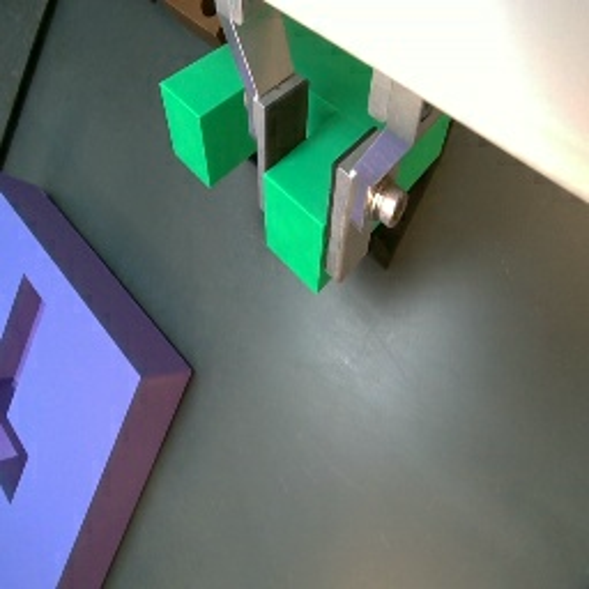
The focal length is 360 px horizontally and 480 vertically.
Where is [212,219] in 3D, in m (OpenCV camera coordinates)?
(-0.056, -0.044, 0.270)

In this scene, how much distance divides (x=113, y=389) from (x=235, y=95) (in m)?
0.154

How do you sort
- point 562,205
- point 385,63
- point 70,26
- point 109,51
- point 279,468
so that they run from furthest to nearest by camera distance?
point 70,26, point 109,51, point 279,468, point 562,205, point 385,63

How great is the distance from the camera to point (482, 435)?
0.629ft

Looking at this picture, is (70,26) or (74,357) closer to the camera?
(74,357)

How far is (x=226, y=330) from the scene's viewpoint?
26.0cm

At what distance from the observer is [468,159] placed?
0.203 metres

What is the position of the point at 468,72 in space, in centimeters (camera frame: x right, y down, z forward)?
(3.3, -3.1, 6.5)

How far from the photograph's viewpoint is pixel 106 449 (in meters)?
0.227

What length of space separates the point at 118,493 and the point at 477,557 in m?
0.230

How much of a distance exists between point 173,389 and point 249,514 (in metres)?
0.083

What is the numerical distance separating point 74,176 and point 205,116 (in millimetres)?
234

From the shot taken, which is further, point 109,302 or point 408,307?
point 109,302

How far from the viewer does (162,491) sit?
27.5 cm

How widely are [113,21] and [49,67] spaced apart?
3.59 inches

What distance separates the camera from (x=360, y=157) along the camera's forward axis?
0.116 meters

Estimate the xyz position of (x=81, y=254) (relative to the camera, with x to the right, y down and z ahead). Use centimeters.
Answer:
(-17.0, -2.7, 29.5)

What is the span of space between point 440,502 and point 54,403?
25.5 cm

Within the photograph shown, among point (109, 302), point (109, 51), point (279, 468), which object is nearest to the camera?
point (279, 468)

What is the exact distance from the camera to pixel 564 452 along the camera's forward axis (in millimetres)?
177

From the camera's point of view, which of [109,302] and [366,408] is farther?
[109,302]

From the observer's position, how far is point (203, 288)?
0.270 meters

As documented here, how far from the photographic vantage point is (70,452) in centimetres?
24.1
